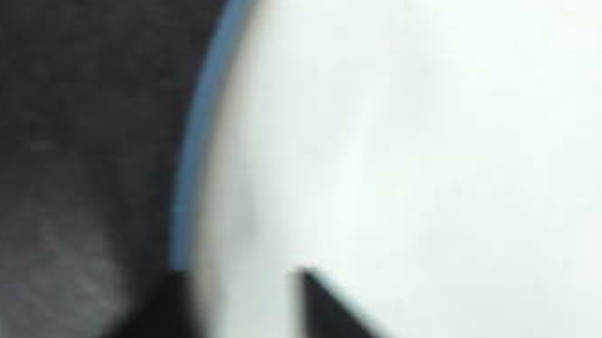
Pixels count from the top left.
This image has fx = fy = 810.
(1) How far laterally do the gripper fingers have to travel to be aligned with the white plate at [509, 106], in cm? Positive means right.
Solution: 5
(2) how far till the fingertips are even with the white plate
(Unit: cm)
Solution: 5
